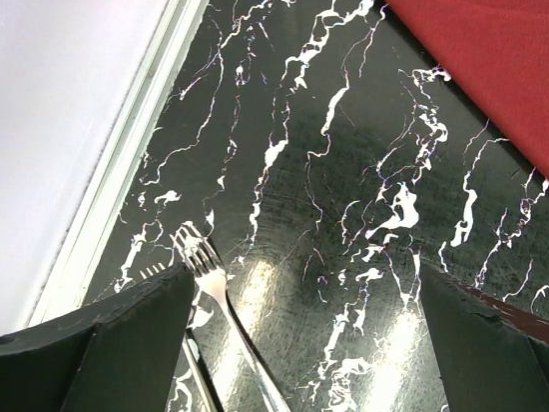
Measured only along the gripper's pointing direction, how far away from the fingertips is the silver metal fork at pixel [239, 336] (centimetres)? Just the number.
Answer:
5.9
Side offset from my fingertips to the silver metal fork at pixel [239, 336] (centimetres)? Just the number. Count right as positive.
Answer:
-6.2
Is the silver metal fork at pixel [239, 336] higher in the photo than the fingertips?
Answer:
no
